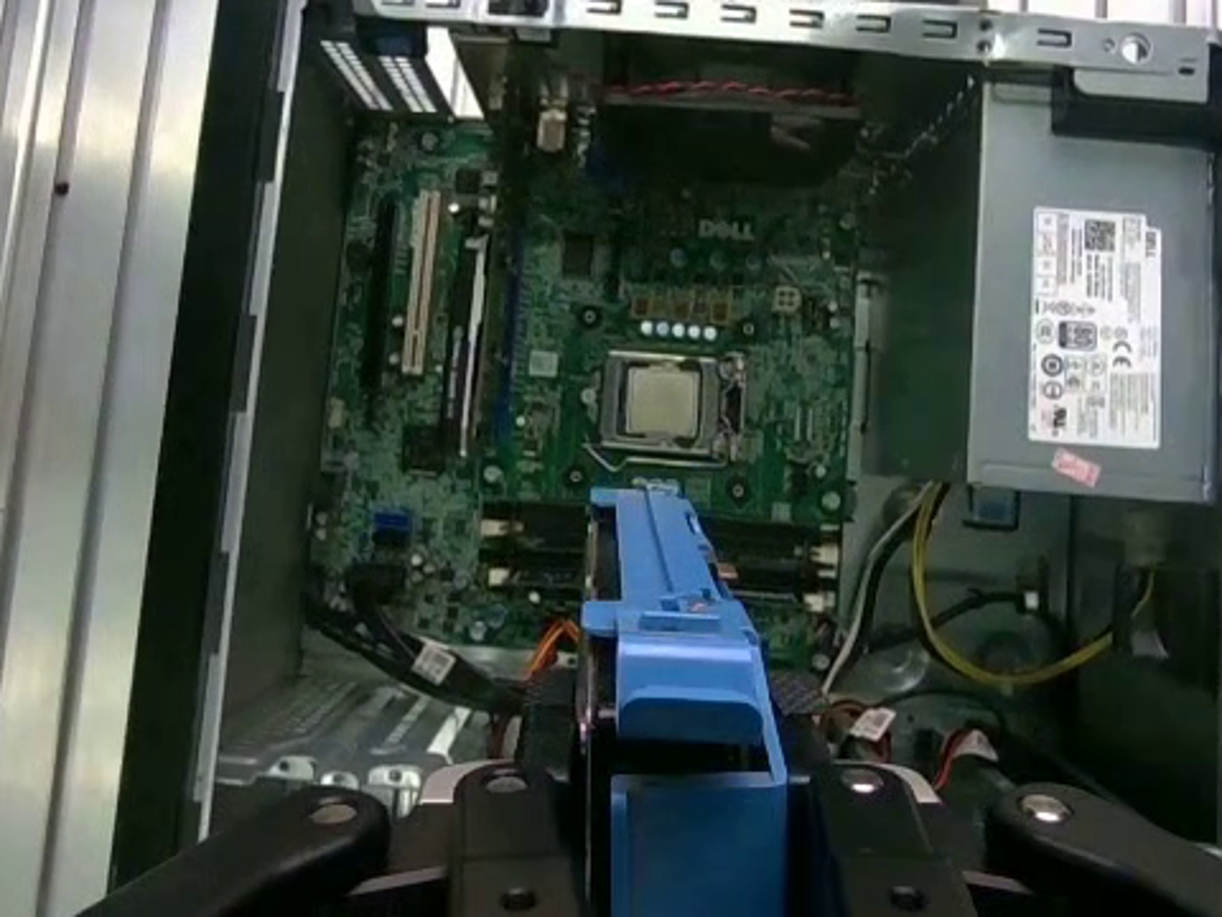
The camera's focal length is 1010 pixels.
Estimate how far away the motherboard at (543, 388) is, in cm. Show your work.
Physical span ~ 24.7 cm
Endpoints: (332, 368), (852, 419)
Span in the image = sqrt((852 - 332)**2 + (419 - 368)**2) = 522 px
Depth = focal length * physical span / span in the image = 1010 * 24.7 / 522 = 47.8 cm
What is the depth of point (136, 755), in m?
0.31
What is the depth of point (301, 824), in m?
0.10
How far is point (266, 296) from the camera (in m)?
0.33
